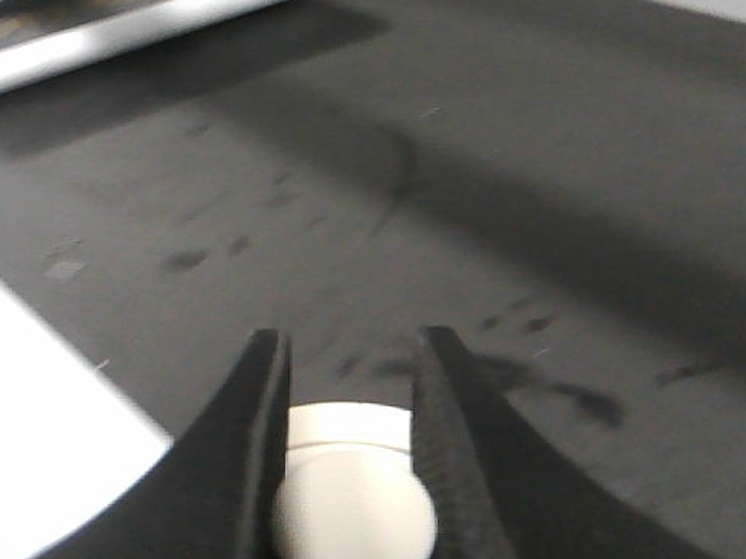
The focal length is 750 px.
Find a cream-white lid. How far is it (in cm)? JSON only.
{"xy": [353, 515], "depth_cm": 8.6}
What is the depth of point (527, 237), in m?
0.51
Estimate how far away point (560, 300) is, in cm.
46.1
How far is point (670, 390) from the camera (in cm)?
40.2
